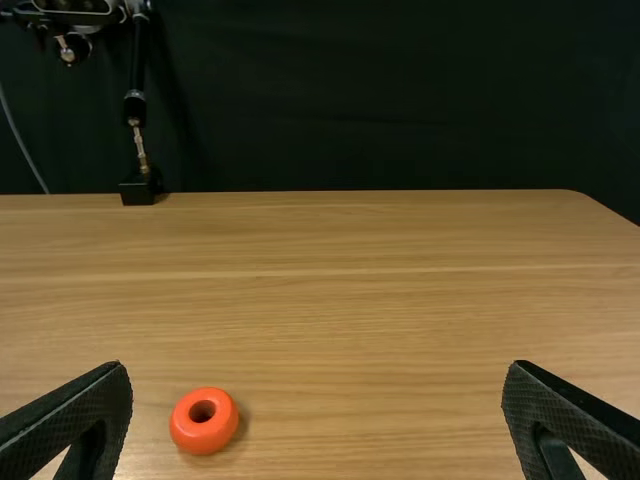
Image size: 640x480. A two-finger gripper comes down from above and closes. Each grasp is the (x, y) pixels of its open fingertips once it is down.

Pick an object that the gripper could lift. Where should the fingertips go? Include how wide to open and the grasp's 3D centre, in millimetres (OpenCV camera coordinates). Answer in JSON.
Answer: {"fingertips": [[155, 445], [253, 411]], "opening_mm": 64, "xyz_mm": [-71, 124, 256]}

